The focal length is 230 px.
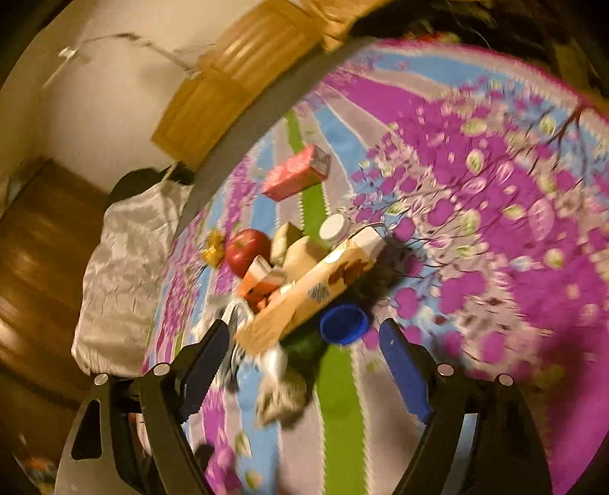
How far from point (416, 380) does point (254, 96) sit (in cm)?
179.3

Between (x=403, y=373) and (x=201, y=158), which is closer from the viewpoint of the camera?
(x=403, y=373)

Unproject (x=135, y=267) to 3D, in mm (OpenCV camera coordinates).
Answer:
(-1144, 60, 1289)

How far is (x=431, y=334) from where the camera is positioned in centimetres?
14.9

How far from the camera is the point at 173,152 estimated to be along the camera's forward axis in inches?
64.62

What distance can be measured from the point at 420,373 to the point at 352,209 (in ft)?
0.736

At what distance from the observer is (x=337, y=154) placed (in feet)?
1.145

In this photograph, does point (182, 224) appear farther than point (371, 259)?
Yes

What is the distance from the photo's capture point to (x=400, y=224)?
0.210 m

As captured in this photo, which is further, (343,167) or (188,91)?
(188,91)

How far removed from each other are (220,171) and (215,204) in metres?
0.339

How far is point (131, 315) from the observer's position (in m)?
1.125

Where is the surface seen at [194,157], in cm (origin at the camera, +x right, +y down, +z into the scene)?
(-92.7, -85.5, 169.3)

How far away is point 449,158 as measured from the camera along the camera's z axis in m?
0.189

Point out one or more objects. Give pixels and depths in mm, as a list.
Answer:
- blue cap (345, 324): 190 mm
- pink box (295, 173): 359 mm
- red apple (246, 251): 328 mm
- long tan carton (308, 293): 167 mm

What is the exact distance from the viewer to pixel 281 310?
0.176 m

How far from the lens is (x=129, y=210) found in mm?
1419

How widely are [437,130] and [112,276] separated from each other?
1.692 m
